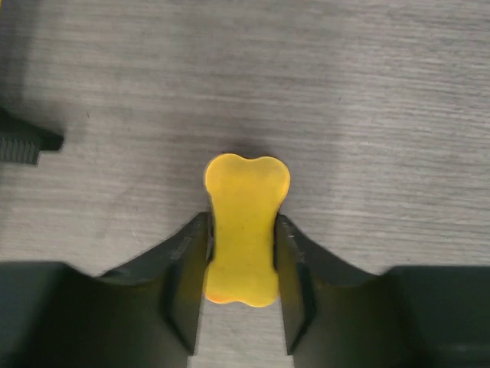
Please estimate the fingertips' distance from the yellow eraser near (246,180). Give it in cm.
2.7 centimeters
